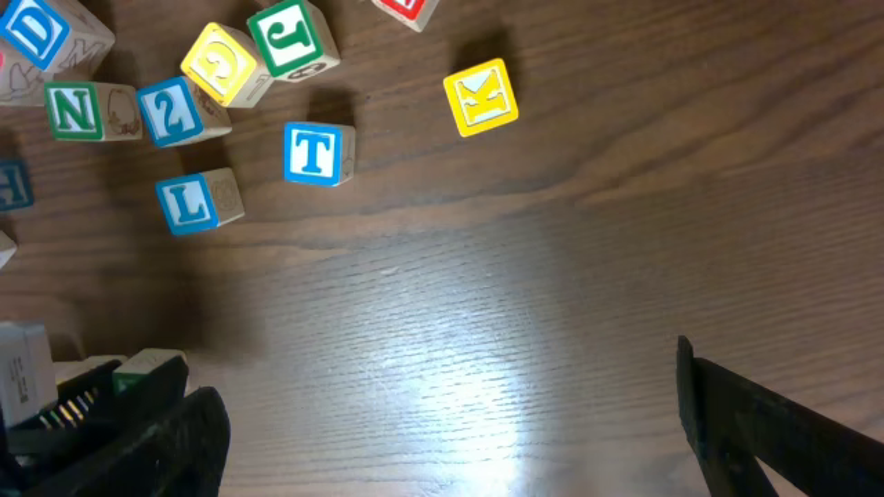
Estimate the yellow block seen at <477, 87>'s real width, not how big it looks in the image. (in centimeters)
3.0 cm
Find the distance between the yellow block seen at <477, 87> and the camera. (in centimeters)
21.8 cm
